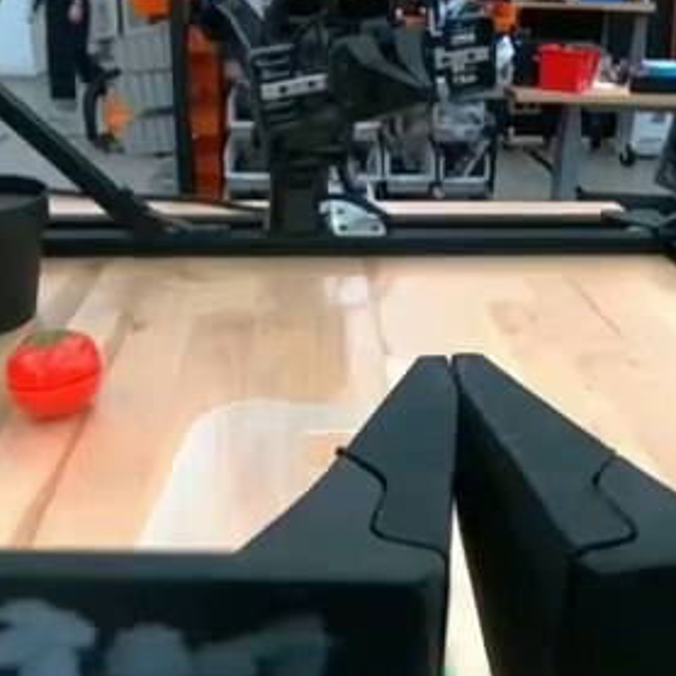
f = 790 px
[request] Ignore everything else; how wide is the small red tomato-like ball in metres?
[reply] 0.053 m.
[request] From the camera, how far is the small red tomato-like ball in metres?
[reply] 0.459 m.
